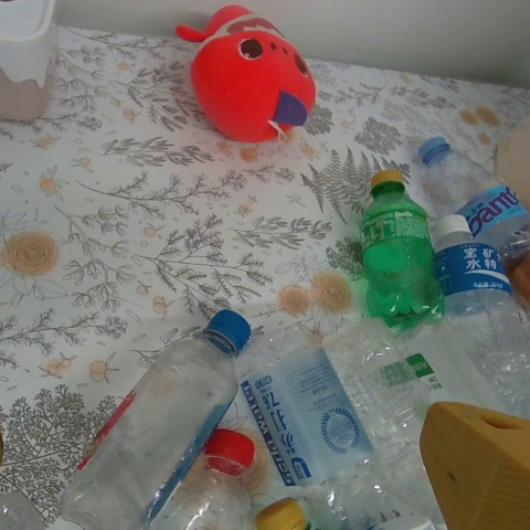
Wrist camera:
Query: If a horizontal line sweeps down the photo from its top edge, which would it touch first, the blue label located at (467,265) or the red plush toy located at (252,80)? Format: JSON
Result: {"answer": "the red plush toy"}
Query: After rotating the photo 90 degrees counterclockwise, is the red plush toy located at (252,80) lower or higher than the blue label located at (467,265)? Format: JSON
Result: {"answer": "lower"}
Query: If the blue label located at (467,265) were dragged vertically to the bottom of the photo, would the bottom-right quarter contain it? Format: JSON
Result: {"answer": "yes"}
